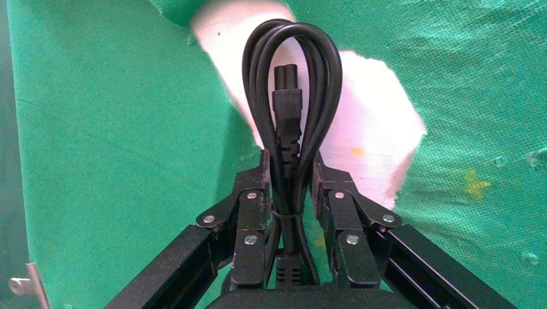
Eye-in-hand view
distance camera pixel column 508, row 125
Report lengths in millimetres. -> 132 mm.
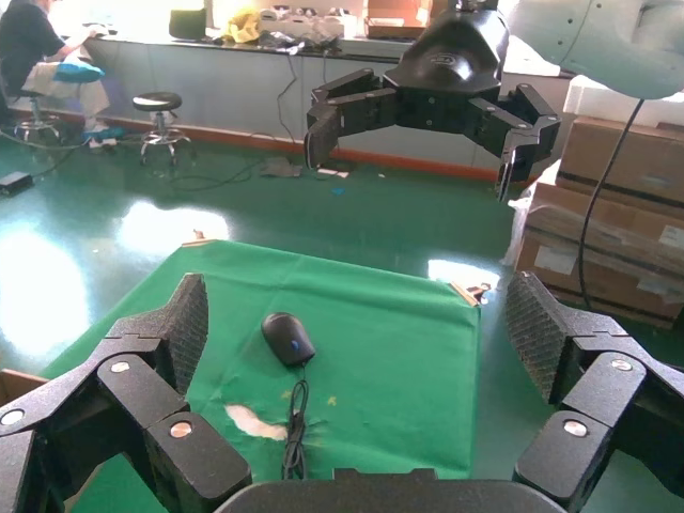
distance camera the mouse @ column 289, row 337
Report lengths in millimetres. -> 697 mm.
